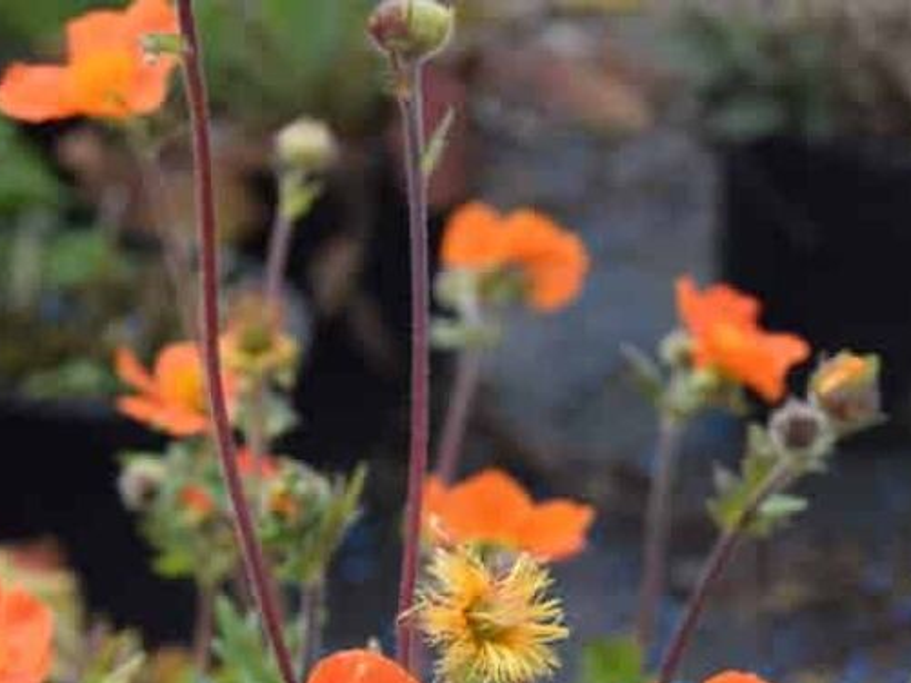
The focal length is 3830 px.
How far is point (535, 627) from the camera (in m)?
0.40
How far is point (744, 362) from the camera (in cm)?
52.7
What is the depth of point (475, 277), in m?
0.57
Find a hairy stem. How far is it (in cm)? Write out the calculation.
Pixel: (417, 351)
Opposite edges: (411, 667), (417, 62)
Size in pixels = √((417 - 411)² + (667 - 62)²) = 605 px
Actual size ≈ 6.8 cm
Depth = focal length × actual size / size in pixels = 3830 × 6.8 / 605 = 43.0 cm
